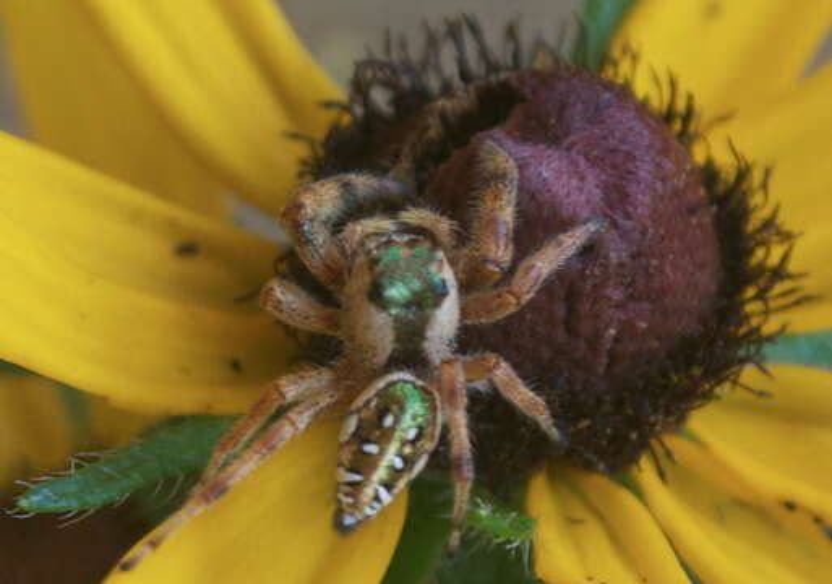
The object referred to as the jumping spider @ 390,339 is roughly 1.7 centimeters long.
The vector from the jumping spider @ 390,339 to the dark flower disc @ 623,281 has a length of 0.8 centimeters.
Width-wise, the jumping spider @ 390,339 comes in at 1.1 centimeters.
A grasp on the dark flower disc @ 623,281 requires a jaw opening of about 1.5 centimeters.
